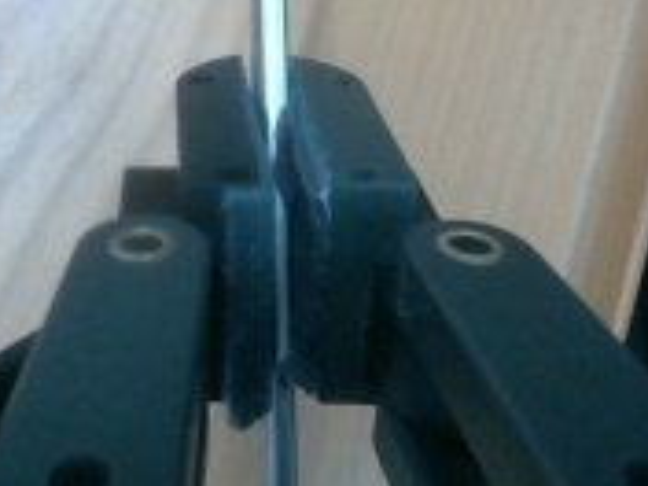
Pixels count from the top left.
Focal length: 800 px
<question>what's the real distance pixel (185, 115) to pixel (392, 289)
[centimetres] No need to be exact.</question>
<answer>3 centimetres</answer>
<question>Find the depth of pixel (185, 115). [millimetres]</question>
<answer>98 millimetres</answer>
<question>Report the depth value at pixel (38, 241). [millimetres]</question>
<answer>145 millimetres</answer>
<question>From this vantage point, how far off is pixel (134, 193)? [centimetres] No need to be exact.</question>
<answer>9 centimetres</answer>
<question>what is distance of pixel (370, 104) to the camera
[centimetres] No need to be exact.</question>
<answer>10 centimetres</answer>
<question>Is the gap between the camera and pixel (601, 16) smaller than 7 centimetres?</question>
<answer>No</answer>
